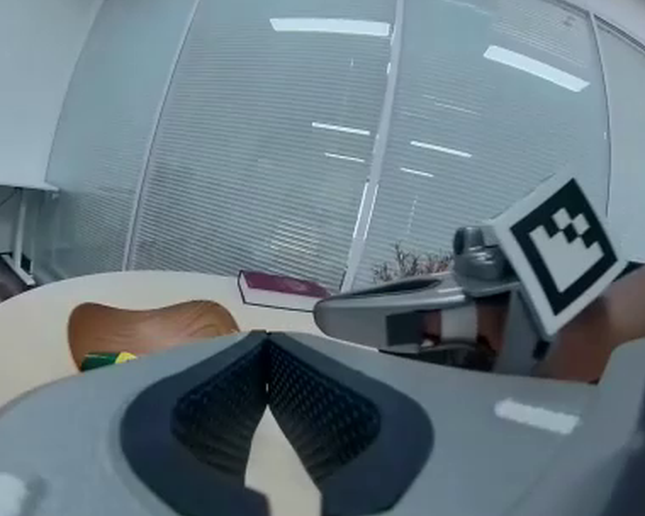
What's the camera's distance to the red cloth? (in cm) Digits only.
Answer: Not in this picture.
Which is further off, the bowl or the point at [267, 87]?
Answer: point at [267, 87]
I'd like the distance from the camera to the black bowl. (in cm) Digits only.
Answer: No black bowl visible.
